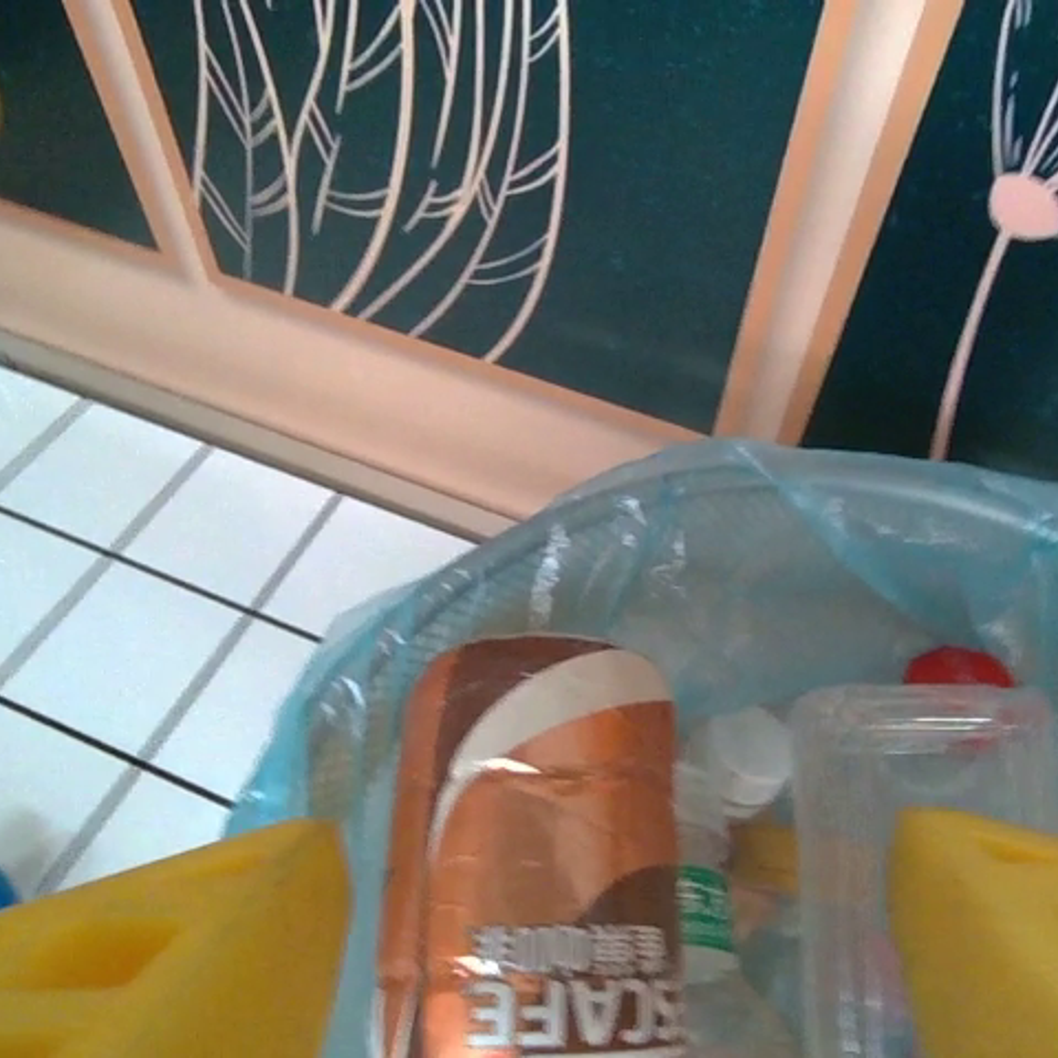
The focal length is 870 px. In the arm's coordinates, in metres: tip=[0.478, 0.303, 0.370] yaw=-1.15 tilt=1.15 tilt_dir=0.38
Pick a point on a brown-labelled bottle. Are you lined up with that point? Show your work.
Brown-labelled bottle: at (541, 838)
Spot straight below the gripper: (581, 992)
Gap right in the picture ~ -0.007 m
Gap up in the picture ~ 0.024 m
Picture right, in the arm's axes = (cos(yaw), sin(yaw)) = (cos(-1.15), sin(-1.15)) = (0.408, -0.913)
Picture up, in the arm's axes = (-sin(yaw), cos(yaw)) = (0.913, 0.408)
Move = gap right * picture right + gap up * picture up = -0.007 * (0.408, -0.913) + 0.024 * (0.913, 0.408) = (0.019, 0.016) m
Goal = tip + move = (0.478, 0.303) + (0.019, 0.016) = (0.497, 0.319) m
Distance to move = sqrt(0.019**2 + 0.016**2) = 0.025 m
Lined up (within 0.02 m)? 0.025 >= 0.02, so no
